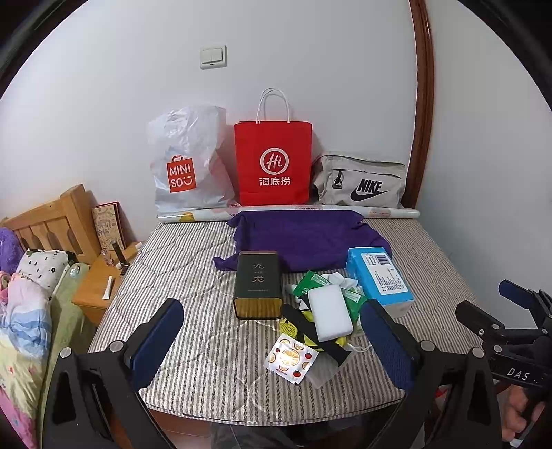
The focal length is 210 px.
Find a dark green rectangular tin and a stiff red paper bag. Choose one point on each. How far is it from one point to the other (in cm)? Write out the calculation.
Dark green rectangular tin: pixel (257, 285), depth ~ 34.2 cm
Stiff red paper bag: pixel (274, 162), depth ~ 60.6 cm
Gap across the image ~ 30.7 cm
Depth gap = 60.6 - 34.2 = 26.4 cm
Total distance = sqrt(gap across the image**2 + depth gap**2) = sqrt(30.7**2 + 26.4**2) = 40.5 cm
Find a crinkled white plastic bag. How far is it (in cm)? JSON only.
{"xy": [186, 162], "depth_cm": 52.9}
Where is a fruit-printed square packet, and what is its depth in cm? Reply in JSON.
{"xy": [290, 359], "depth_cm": 27.5}
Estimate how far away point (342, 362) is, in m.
0.279
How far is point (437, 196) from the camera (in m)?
0.640
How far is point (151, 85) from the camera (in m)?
0.496
